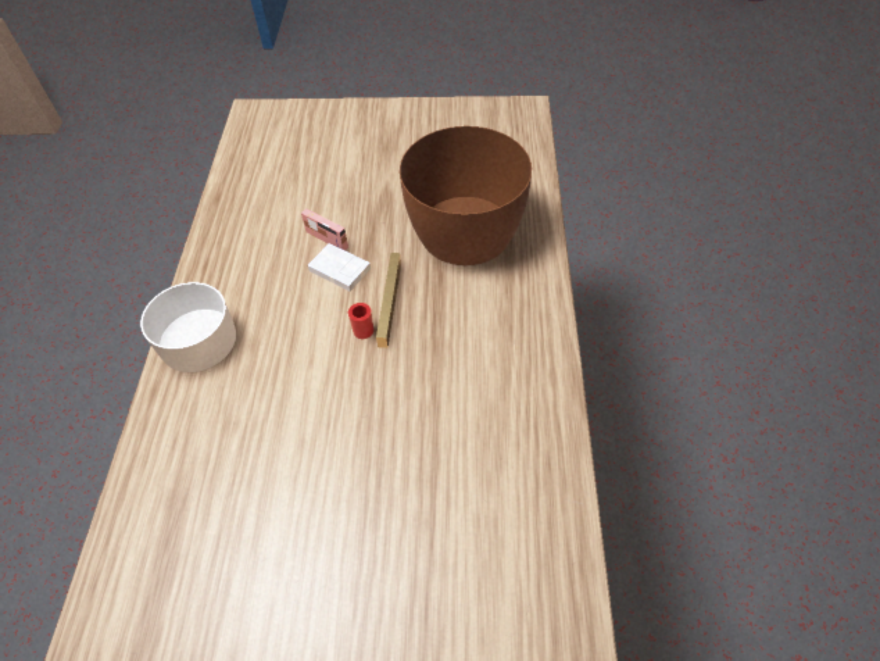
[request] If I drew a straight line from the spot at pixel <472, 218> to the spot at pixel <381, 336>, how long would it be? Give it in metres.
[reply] 0.197
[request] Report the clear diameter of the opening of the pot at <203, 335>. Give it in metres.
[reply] 0.105
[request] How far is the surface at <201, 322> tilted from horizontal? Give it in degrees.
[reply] 0
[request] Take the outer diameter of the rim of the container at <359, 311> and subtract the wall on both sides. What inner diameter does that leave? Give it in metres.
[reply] 0.021
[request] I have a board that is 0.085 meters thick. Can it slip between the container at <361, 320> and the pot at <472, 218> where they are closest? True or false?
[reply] true
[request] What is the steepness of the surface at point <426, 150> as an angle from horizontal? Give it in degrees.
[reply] 87
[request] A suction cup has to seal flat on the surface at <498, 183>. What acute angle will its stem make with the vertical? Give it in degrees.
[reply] 76
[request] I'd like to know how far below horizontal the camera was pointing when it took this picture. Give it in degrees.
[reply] 54
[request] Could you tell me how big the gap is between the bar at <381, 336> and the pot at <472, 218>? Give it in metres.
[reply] 0.036
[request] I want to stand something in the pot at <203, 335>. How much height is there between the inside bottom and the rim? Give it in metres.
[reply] 0.055
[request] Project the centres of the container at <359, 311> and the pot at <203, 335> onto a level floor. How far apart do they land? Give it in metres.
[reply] 0.227
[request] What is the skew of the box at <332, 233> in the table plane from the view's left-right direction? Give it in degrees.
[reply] 35
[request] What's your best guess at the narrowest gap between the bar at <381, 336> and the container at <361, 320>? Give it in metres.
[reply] 0.009
